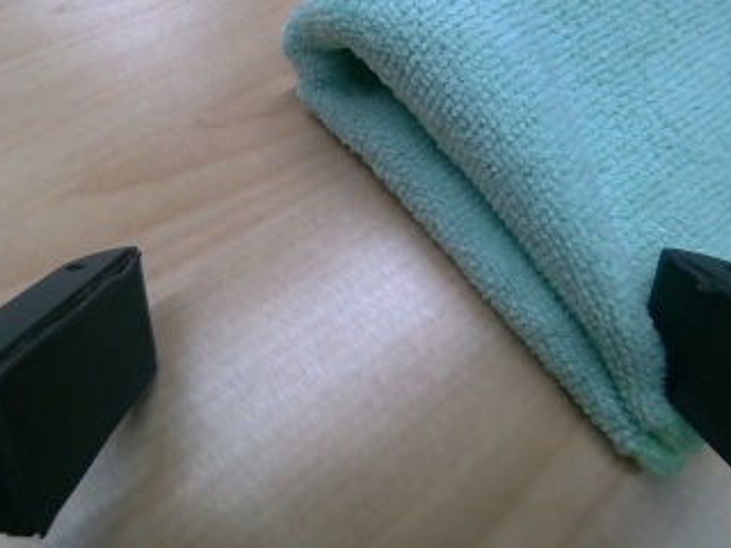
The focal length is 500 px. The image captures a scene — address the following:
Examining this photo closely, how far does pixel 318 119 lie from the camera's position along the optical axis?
119 millimetres

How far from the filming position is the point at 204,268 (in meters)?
0.10

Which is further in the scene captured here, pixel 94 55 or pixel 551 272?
pixel 94 55

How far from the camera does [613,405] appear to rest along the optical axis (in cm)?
8.3

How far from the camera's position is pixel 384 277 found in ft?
0.34

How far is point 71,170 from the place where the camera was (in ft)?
0.36

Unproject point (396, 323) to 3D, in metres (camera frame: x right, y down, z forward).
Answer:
(0.006, 0.010, 0.101)

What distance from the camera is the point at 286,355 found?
97 mm

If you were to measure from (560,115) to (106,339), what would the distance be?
8.4 centimetres

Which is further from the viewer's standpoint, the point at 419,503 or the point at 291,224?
the point at 291,224

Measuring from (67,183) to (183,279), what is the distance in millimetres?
37

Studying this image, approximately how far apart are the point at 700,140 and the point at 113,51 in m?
0.14

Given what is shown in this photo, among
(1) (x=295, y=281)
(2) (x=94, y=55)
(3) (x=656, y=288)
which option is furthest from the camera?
(2) (x=94, y=55)

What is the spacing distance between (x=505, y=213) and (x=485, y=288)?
1.6 cm

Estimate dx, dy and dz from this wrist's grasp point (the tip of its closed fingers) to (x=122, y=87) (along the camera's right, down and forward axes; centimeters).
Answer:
(-6.9, -4.8, 0.9)

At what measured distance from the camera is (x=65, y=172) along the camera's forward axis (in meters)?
0.11

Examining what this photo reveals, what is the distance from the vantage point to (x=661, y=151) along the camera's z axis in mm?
98

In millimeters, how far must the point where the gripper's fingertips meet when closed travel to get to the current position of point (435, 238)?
15

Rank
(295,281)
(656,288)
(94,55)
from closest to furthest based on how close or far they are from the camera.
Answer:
(656,288) < (295,281) < (94,55)

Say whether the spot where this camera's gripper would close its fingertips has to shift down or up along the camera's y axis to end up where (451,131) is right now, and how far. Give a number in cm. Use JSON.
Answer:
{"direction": "up", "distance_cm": 2.7}

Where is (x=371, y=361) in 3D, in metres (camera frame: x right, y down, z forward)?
(0.001, 0.017, 0.097)

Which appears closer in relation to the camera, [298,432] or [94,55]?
[298,432]

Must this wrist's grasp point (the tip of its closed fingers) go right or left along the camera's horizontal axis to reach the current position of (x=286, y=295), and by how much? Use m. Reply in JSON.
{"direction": "left", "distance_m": 0.026}

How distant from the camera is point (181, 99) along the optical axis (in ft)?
0.40

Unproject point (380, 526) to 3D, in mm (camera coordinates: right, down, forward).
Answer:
(3, 44, 86)

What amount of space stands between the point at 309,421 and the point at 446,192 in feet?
0.17
